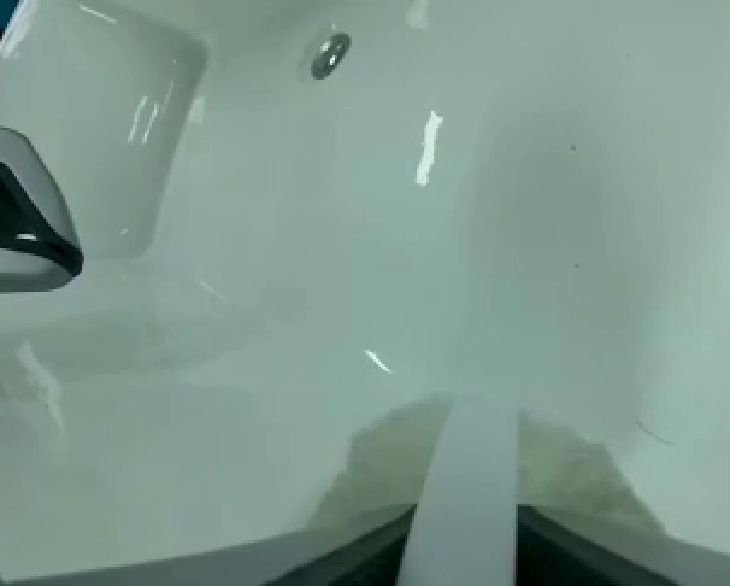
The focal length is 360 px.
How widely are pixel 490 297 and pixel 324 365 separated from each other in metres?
0.18

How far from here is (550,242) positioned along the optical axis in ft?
0.71

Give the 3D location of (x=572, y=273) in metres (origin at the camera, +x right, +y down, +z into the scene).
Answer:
(0.129, -0.014, 0.205)

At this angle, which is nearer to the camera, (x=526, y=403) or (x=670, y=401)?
(x=670, y=401)

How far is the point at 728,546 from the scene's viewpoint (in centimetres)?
10.8

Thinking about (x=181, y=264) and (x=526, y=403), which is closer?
(x=526, y=403)

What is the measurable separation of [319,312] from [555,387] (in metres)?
0.23

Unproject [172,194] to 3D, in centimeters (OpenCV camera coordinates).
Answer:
(-37.8, -19.0, 71.5)

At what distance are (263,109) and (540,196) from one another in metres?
0.43

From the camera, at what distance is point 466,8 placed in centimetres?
29.7

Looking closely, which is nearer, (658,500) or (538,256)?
(658,500)

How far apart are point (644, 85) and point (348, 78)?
307 mm

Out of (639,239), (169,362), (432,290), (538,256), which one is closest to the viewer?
(639,239)

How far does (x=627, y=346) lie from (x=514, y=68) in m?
0.23

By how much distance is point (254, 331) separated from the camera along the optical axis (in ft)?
1.45

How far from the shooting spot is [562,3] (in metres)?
0.23

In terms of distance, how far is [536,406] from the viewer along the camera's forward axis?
20.9 cm

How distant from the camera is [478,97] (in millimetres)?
274

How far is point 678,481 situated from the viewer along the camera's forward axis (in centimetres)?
13.9

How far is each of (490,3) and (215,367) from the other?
518mm

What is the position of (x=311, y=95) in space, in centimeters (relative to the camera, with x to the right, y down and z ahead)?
(-7.3, -23.6, 43.4)

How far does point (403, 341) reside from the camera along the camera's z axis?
0.29 metres

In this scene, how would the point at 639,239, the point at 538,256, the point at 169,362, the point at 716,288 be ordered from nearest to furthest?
the point at 716,288 < the point at 639,239 < the point at 538,256 < the point at 169,362
